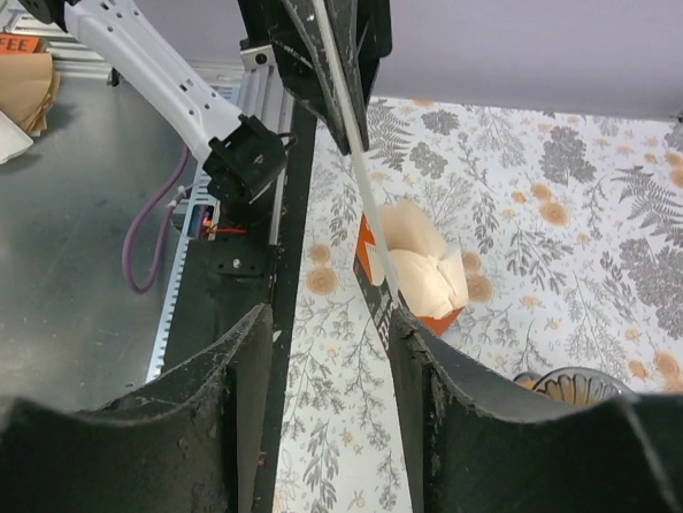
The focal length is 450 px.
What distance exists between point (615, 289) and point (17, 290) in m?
0.763

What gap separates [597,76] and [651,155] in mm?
169

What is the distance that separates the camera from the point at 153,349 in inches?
20.29

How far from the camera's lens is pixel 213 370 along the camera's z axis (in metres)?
0.092

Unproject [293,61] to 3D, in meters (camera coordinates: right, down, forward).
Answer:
(-0.024, -0.097, 0.225)

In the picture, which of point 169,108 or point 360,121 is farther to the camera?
point 169,108

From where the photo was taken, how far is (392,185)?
66.4 cm

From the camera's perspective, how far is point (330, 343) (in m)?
0.536

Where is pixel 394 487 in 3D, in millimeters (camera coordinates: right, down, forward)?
(55, 239, 461)

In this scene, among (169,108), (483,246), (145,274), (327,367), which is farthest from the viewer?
(483,246)

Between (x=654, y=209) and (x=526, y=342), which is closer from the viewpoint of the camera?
(x=526, y=342)

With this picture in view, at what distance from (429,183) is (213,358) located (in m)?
0.606

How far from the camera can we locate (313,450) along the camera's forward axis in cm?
47.4

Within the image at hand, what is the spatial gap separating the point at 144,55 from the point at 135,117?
10.60 inches

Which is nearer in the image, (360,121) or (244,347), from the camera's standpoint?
(244,347)

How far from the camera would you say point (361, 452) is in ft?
1.561

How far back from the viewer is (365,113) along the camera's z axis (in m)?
0.185

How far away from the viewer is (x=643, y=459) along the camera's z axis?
33mm

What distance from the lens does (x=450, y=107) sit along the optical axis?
2.480 ft

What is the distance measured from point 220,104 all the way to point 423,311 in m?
0.310

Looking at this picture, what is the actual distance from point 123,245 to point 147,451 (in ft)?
1.941

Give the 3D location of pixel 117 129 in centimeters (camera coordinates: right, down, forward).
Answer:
(-34.1, -19.4, 68.2)

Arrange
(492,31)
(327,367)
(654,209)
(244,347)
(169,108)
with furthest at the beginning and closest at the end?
(492,31) → (654,209) → (327,367) → (169,108) → (244,347)
